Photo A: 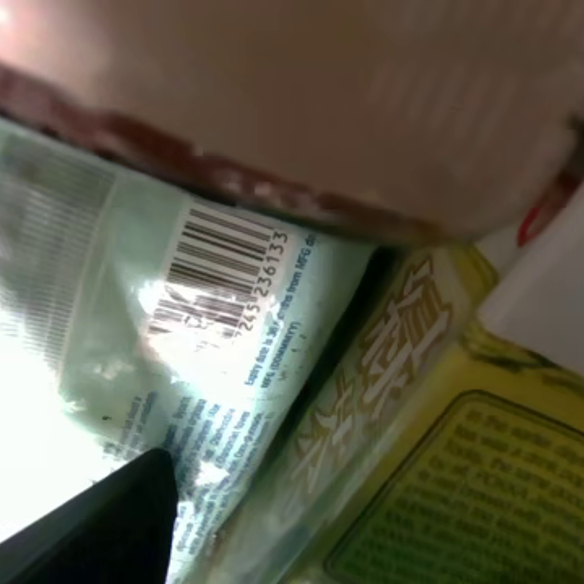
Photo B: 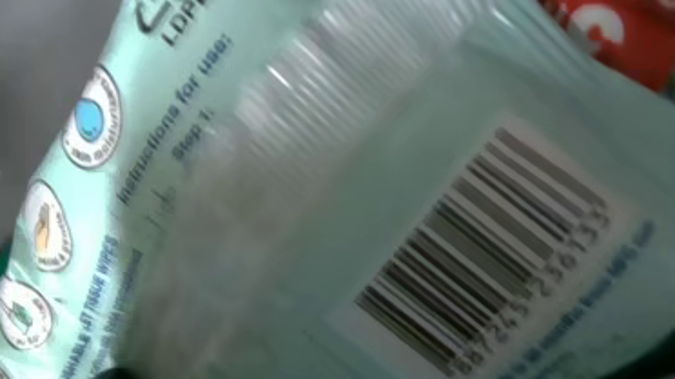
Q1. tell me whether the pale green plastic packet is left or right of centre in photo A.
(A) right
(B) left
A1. B

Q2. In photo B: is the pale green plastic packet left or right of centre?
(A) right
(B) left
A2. A

